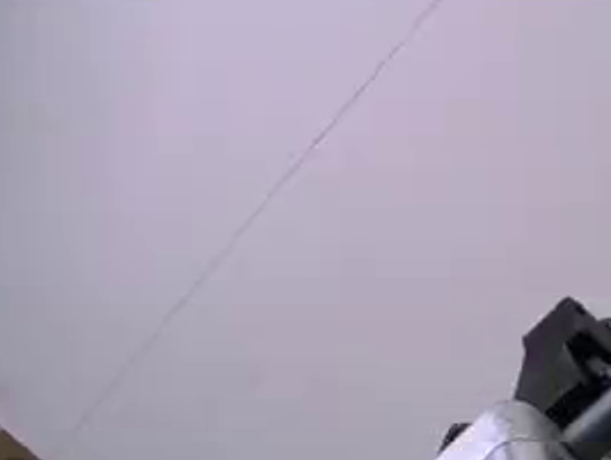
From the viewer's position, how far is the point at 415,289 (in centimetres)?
86.0

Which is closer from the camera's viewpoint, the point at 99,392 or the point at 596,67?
the point at 596,67

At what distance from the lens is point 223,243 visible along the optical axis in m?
0.89

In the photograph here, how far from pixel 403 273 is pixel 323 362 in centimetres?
11.5

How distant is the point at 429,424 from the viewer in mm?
855

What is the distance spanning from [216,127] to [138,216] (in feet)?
0.37

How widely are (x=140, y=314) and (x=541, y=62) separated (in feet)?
1.50

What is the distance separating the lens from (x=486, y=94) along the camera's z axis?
0.86 m

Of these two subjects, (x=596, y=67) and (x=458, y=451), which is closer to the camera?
(x=458, y=451)

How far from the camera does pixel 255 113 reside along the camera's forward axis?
884 millimetres

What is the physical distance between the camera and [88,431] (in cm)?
90.1

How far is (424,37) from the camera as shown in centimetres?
86.4

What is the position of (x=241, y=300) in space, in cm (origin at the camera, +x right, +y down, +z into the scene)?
(-5.9, 6.8, 88.2)

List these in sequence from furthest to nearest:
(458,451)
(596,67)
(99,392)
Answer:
(99,392) > (596,67) > (458,451)

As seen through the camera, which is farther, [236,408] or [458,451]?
[236,408]

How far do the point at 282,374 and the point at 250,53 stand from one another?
310mm

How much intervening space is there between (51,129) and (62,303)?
16.7 cm

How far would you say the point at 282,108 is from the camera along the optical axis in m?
0.88

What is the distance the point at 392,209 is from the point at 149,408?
11.82 inches

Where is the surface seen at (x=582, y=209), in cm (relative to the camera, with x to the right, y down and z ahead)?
(26.7, -2.0, 84.0)

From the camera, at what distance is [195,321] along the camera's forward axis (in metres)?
0.89

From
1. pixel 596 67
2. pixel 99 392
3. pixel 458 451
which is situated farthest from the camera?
pixel 99 392

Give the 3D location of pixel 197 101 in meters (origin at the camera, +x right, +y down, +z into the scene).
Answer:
(-0.100, -0.123, 0.892)
